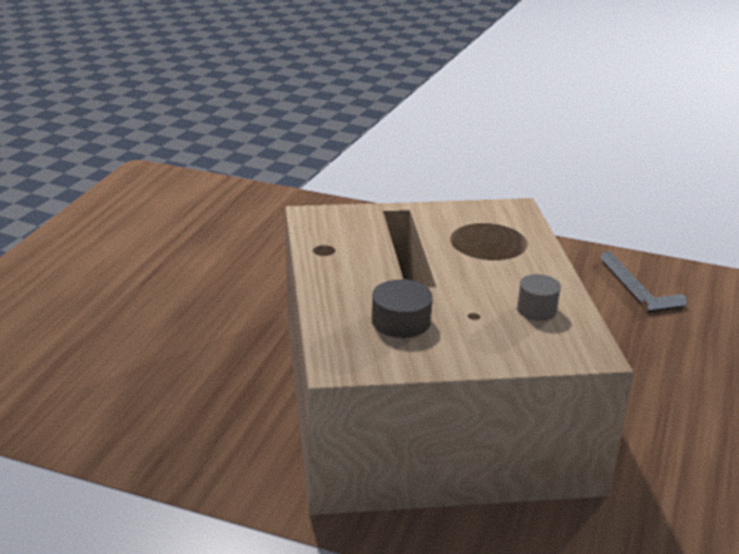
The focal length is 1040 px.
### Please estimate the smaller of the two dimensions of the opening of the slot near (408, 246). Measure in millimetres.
13

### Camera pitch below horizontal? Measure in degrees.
31

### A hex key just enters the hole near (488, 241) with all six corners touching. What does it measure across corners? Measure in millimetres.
35

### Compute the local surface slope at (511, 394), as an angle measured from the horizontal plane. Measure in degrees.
90

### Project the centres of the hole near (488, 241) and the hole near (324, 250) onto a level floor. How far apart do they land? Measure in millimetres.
75

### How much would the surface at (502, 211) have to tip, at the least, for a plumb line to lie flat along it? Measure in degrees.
90

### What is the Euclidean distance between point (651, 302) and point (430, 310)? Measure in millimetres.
179

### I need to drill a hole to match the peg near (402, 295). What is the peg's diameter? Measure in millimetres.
24

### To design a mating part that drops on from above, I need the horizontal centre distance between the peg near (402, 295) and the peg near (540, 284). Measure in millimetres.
56

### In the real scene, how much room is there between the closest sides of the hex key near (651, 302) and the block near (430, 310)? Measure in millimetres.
60

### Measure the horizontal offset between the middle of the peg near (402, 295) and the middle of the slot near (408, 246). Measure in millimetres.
60

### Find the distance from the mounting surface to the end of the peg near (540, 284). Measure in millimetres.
12

